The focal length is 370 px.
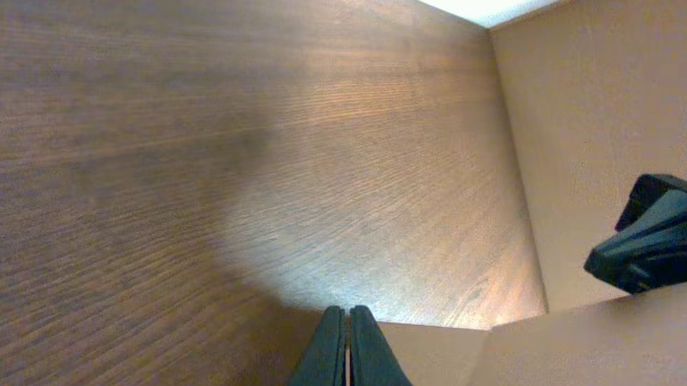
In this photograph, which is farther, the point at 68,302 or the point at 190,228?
the point at 190,228

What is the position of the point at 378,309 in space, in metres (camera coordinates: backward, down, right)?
(-0.320, 0.101, 0.031)

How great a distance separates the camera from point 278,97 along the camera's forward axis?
26.3cm

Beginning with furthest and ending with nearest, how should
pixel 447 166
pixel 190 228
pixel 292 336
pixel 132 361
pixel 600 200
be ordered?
1. pixel 600 200
2. pixel 447 166
3. pixel 292 336
4. pixel 190 228
5. pixel 132 361

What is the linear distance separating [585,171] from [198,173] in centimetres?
81.1

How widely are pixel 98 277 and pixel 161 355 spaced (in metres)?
0.049

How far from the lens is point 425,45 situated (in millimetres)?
482

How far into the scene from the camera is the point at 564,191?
2.593ft

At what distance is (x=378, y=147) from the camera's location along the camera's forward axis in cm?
35.8

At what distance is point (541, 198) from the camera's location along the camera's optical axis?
0.820m

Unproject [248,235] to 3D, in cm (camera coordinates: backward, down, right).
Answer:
(-22.7, 2.6, -5.8)

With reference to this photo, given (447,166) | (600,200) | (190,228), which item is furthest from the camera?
(600,200)

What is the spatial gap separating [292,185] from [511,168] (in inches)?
24.31

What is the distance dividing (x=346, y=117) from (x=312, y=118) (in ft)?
0.149

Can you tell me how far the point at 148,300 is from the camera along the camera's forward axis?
17.7 cm

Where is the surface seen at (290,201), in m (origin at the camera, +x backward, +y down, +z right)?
(-0.258, 0.006, -0.037)

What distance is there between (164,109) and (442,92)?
39.7cm

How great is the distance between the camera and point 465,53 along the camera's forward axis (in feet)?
2.009

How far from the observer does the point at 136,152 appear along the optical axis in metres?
0.183

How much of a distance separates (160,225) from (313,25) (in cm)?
20.7

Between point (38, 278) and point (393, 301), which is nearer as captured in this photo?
point (38, 278)

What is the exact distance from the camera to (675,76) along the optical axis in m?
0.648

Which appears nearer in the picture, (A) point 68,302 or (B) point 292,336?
(A) point 68,302
